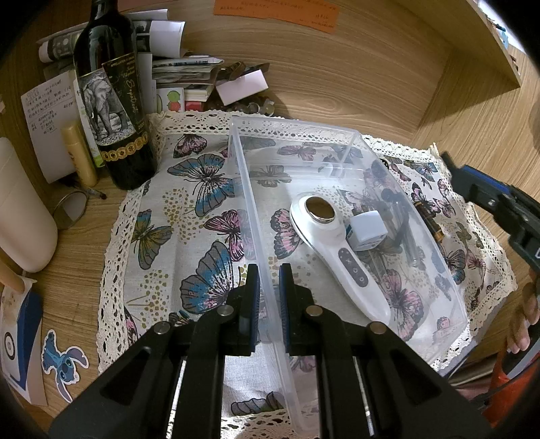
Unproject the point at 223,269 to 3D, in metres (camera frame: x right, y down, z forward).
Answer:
(-0.040, 0.045, 0.175)

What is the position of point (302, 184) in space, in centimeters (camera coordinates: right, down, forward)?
(4.2, -4.3, 26.1)

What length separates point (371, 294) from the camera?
162 mm

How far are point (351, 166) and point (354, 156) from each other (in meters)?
0.017

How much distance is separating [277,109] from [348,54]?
0.186 m

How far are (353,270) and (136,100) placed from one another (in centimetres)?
27.2

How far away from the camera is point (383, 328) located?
0.063m

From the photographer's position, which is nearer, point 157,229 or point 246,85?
point 157,229

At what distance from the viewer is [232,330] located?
2.77 inches

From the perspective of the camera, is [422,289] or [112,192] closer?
[422,289]

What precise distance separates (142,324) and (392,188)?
26.4 cm

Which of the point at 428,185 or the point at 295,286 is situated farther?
the point at 428,185

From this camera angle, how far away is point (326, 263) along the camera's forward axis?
17.6cm

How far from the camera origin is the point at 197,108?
0.238 m

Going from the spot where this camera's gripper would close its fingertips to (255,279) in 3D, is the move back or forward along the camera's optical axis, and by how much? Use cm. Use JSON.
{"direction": "back", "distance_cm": 2.9}

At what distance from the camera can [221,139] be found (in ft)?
0.880

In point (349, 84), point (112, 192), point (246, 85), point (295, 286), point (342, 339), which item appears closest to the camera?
point (342, 339)

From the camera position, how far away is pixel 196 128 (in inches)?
10.02

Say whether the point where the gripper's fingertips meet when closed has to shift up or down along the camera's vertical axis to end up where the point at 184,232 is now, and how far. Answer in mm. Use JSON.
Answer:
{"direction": "up", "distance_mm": 21}

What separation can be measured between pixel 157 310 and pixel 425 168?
548 mm

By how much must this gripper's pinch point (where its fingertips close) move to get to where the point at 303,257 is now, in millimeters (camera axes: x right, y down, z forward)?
(33, 3, 66)

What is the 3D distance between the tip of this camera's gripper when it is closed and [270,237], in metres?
0.074

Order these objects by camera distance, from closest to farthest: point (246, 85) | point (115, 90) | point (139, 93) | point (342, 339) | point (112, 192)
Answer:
point (342, 339), point (115, 90), point (139, 93), point (112, 192), point (246, 85)

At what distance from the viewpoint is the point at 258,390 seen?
11.5 centimetres

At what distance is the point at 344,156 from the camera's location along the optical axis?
25.6 cm

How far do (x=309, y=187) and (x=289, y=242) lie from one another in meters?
0.091

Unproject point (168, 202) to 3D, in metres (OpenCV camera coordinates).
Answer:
(-0.110, -0.018, 0.208)
